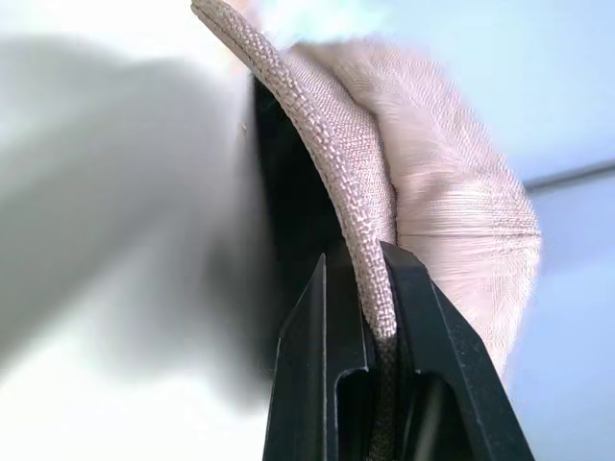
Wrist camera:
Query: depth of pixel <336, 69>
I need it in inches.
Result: 5.0 inches
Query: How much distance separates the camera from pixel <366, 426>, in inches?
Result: 2.5 inches
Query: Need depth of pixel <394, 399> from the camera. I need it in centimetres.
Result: 6.3 centimetres
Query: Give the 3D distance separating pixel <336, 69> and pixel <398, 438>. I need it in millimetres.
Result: 109 millimetres
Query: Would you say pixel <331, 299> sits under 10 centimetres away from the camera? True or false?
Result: True
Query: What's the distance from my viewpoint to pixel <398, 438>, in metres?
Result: 0.063 metres
